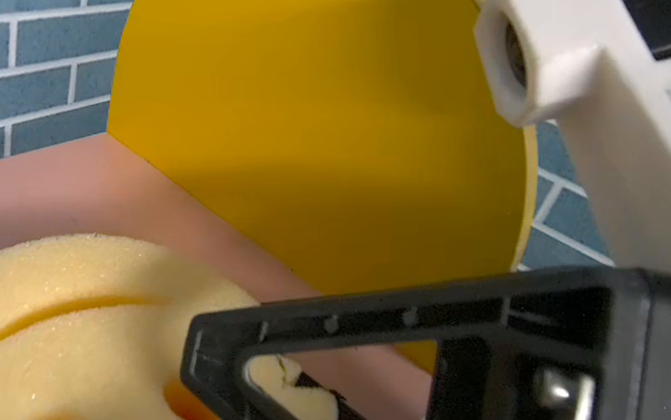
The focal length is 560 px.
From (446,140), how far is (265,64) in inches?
3.01

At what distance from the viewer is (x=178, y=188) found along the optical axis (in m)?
0.27

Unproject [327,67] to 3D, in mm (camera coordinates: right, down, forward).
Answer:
(-5, -50, 221)

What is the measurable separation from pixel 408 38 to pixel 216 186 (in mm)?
109

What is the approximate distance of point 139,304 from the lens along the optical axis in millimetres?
136

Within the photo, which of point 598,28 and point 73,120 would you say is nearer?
point 598,28

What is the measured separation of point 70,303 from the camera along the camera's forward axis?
0.13 meters

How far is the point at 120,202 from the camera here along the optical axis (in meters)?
0.25

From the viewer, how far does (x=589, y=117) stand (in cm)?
14.3

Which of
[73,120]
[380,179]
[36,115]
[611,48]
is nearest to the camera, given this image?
[611,48]

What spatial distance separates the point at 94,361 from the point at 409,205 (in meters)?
0.13

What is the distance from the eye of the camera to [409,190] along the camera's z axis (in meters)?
0.22

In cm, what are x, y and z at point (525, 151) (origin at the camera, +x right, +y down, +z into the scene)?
(5.4, -1.7, 19.9)

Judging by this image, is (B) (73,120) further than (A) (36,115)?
Yes

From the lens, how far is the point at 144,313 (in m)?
0.14

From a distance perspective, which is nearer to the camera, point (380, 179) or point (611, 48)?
point (611, 48)

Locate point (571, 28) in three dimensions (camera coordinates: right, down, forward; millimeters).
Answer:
(45, -35, 134)

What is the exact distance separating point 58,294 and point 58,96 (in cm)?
36.4

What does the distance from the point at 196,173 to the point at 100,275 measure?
13.6 cm

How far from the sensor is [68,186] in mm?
240

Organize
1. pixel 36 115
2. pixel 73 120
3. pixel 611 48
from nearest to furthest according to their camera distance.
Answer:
pixel 611 48, pixel 36 115, pixel 73 120

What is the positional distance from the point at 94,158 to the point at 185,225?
0.06 metres

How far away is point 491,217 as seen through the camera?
0.21m
